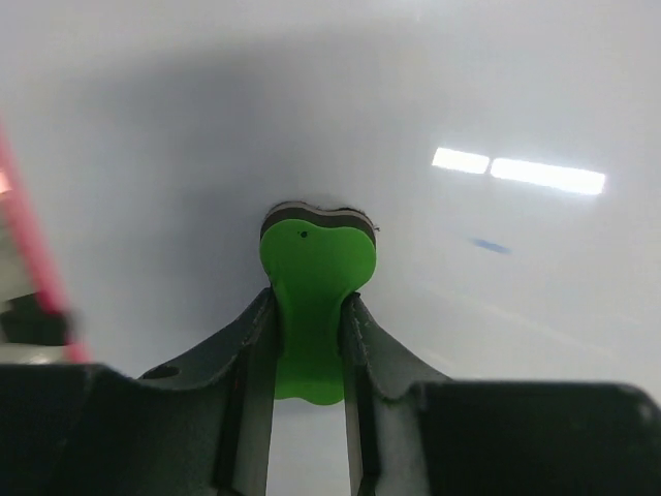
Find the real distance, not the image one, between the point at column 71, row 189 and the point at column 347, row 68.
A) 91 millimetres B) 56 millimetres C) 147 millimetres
A

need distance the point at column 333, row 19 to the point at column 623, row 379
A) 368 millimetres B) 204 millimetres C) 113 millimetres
B

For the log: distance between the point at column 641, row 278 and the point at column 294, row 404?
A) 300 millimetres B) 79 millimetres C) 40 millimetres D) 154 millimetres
D

